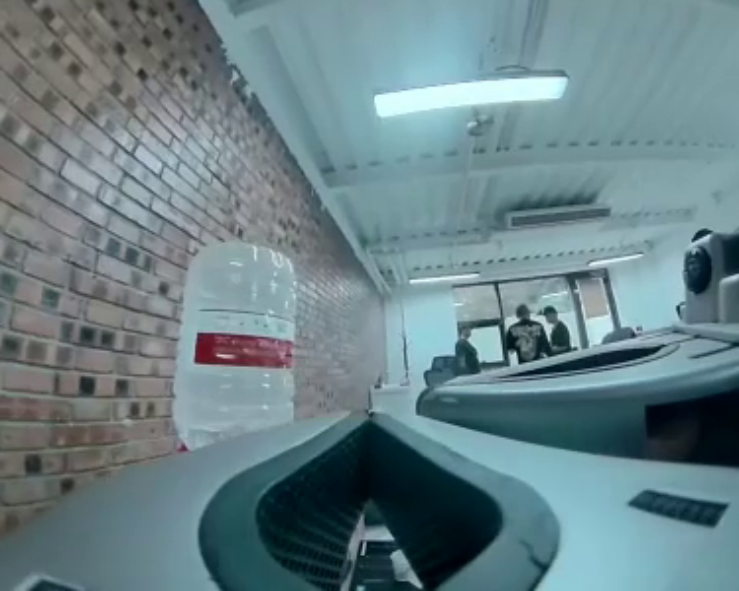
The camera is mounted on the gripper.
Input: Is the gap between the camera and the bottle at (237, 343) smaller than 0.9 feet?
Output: No
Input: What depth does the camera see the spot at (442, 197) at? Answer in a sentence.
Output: The spot at (442, 197) sits 10.7 feet from the camera.
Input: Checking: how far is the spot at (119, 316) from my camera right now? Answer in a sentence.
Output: The spot at (119, 316) sits 2.2 feet from the camera.
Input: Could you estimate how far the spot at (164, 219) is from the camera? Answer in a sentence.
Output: The distance from the camera to the spot at (164, 219) is 2.7 feet.
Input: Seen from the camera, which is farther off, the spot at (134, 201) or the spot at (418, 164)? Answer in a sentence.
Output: Between the spot at (134, 201) and the spot at (418, 164), the one lying at greater depth is the spot at (418, 164).
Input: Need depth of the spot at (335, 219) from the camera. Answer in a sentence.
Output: The distance between the lens and the spot at (335, 219) is 9.4 feet.
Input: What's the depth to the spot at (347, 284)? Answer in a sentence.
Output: In this image, the depth of the spot at (347, 284) is roughly 10.4 feet.
